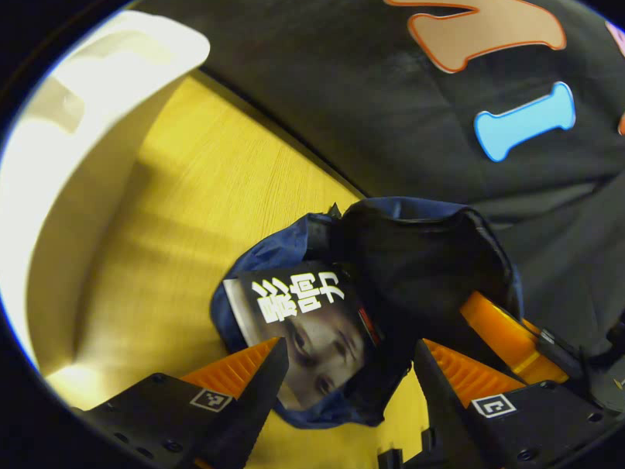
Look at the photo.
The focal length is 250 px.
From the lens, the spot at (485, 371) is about 0.08 m away.
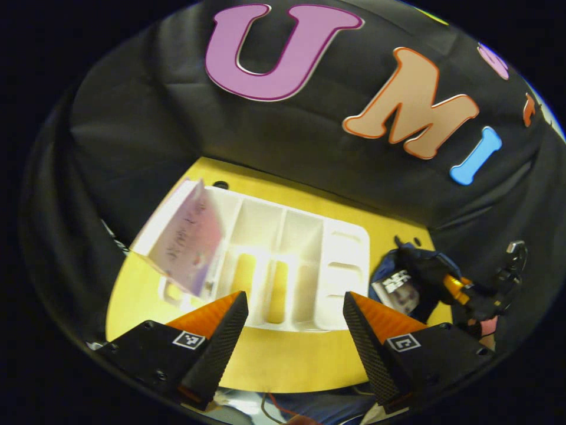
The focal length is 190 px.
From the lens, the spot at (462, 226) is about 0.50 m away.
